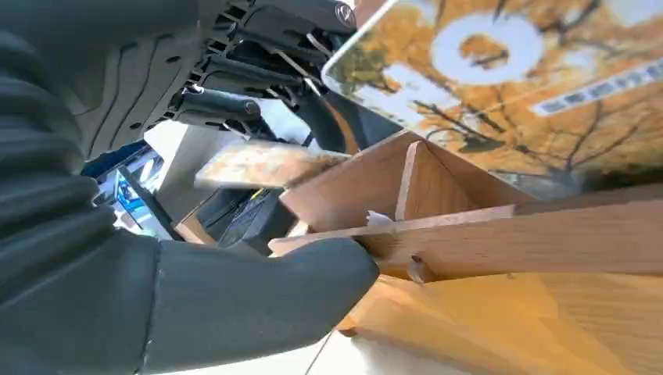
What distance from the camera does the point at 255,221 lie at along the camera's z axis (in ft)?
1.49
